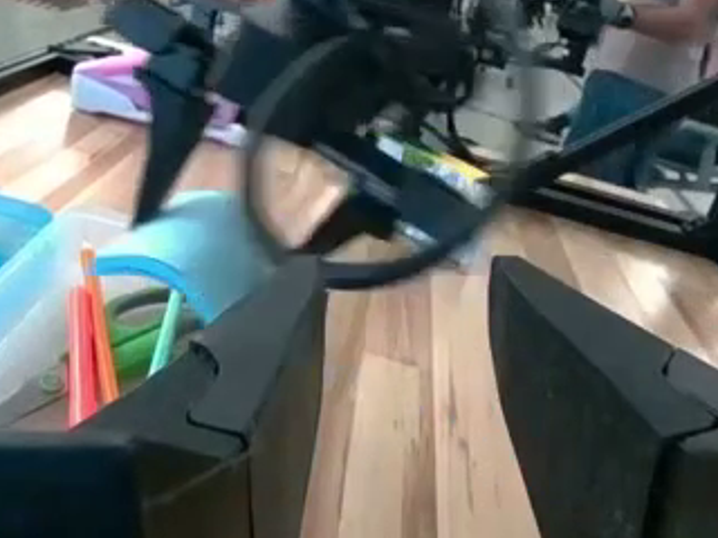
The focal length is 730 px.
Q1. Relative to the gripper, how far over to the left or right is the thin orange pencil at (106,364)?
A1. Left 4.8 in

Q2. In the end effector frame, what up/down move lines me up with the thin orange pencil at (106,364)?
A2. Down 5.5 in

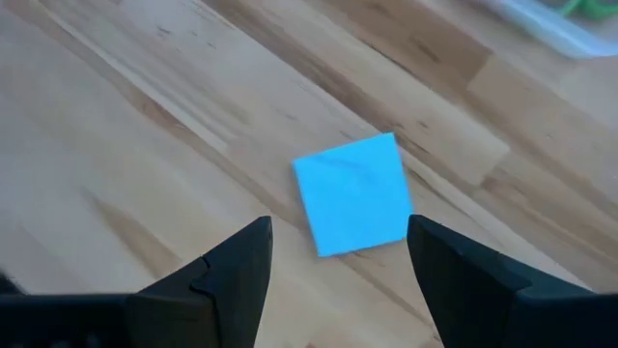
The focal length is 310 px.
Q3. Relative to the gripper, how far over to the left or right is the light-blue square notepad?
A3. Right 0.7 in

